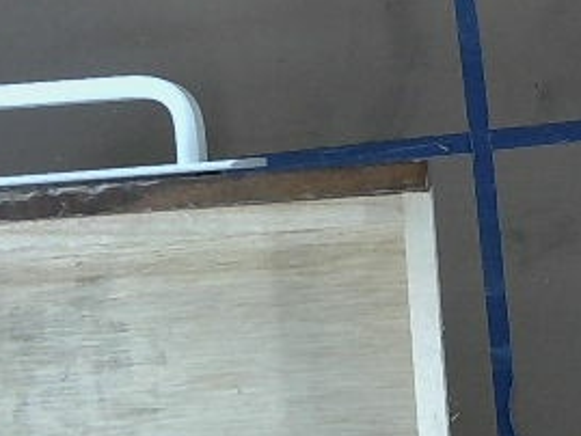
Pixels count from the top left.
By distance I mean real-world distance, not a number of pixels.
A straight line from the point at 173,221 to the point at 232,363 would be 8 cm long.
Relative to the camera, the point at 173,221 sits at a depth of 32 cm.
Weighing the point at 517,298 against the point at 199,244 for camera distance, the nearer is the point at 199,244.
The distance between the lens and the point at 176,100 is 34 cm.
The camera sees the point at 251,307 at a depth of 37 cm.
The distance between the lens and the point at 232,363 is 37 cm.
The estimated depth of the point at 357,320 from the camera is 37 cm.
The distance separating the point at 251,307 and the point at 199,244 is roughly 3 cm.
